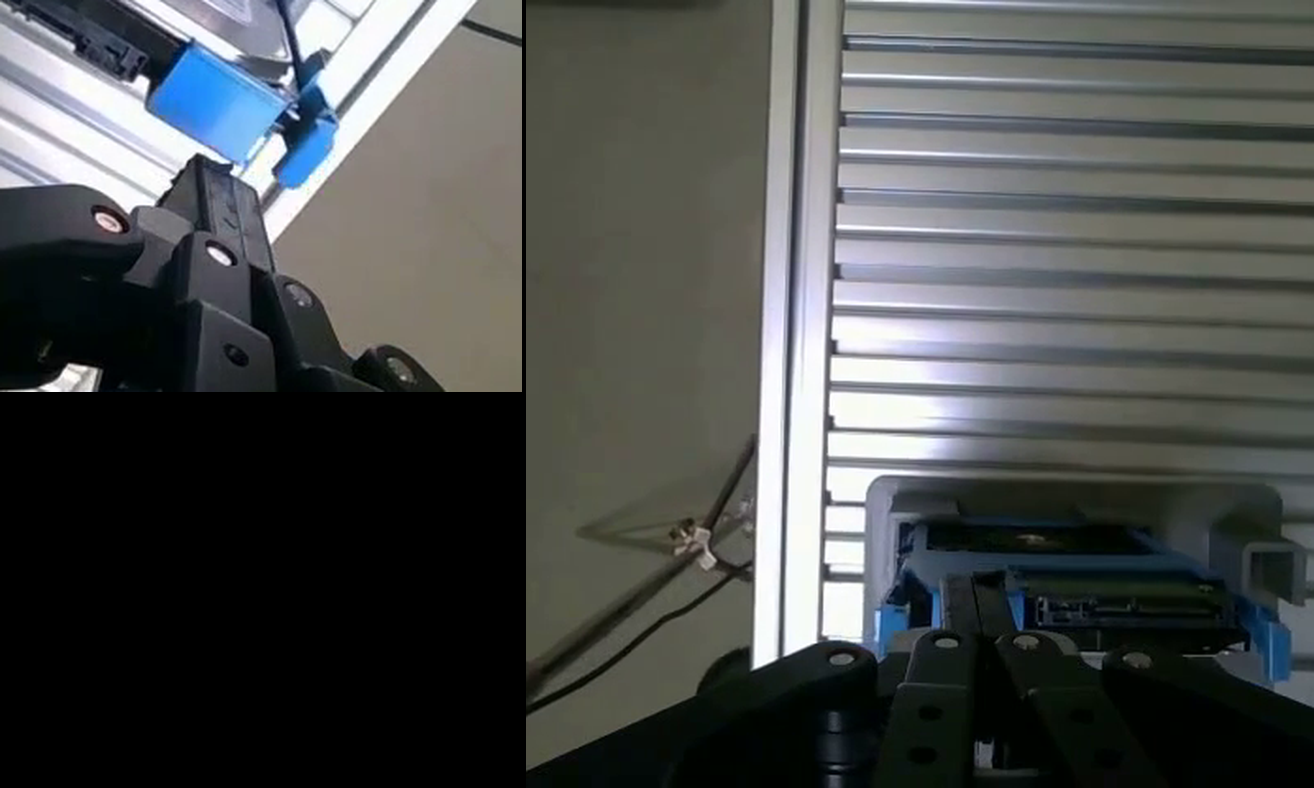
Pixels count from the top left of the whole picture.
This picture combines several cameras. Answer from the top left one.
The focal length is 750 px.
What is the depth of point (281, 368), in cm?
11.0
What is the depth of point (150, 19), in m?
0.161
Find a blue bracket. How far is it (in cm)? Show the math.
Position in the image: (208, 101)
Edge pixels: (167, 74), (268, 135)
Span in pixels = √((268 − 167)² + (135 − 74)²) = 118 px
Actual span ≈ 2.7 cm
Depth = focal length × actual span / span in pixels = 750 × 2.7 / 118 = 17.2 cm
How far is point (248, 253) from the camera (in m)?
0.133
